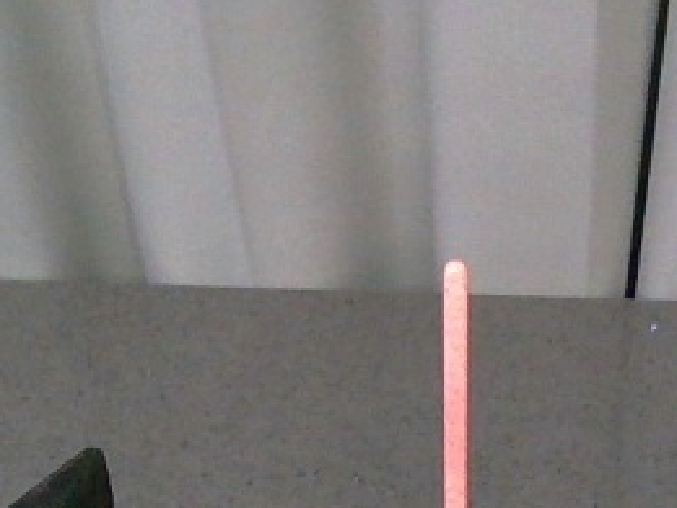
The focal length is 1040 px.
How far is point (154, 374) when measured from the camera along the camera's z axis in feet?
1.99

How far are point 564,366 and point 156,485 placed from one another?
0.763ft

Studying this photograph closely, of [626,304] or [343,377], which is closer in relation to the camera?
[343,377]

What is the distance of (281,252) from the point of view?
67.0cm

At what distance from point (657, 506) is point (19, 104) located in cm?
44.0

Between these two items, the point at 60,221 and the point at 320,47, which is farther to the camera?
the point at 60,221

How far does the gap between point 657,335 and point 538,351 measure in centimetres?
7.5

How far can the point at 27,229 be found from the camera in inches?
27.40

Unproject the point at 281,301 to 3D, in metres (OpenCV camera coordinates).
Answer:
(-0.035, 0.031, 0.662)

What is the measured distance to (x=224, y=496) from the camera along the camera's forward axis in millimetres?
514

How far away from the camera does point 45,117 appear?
0.67m

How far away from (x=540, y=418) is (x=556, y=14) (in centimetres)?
22.0

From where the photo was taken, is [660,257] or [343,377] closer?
[343,377]

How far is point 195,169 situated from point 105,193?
0.330 feet

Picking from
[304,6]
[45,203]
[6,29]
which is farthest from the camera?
[45,203]

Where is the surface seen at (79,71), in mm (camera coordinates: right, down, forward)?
(-163, -116, 670)

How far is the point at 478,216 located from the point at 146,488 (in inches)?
10.10

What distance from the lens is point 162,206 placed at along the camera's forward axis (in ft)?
2.20

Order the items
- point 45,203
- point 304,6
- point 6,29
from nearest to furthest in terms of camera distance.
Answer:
point 304,6
point 6,29
point 45,203

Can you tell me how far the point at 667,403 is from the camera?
1.805 feet

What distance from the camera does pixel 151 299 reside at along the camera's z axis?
67.6cm

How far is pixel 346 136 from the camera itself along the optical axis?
2.103ft

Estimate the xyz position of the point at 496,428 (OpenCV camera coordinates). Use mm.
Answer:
(84, 93, 541)
